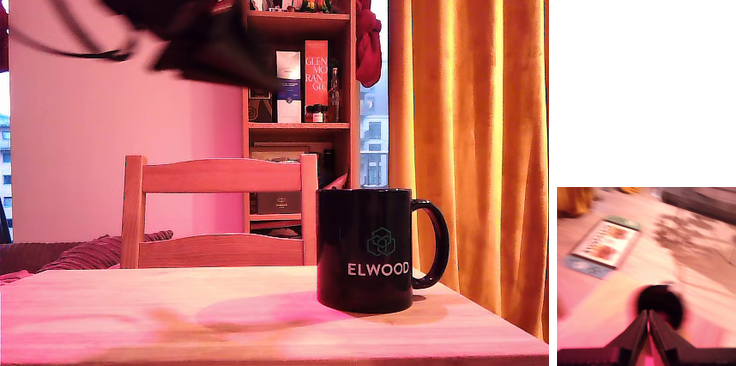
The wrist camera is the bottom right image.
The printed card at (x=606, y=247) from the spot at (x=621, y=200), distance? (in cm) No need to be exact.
About 97 cm.
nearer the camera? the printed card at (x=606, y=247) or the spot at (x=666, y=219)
The nearer one is the printed card at (x=606, y=247).
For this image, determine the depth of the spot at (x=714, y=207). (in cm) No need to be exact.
I'd estimate 210 cm.
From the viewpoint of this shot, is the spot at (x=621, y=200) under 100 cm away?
nope
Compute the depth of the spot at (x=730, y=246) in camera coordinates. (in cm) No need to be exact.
Its depth is about 184 cm.
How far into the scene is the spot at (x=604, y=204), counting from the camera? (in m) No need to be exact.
Around 2.09 m.
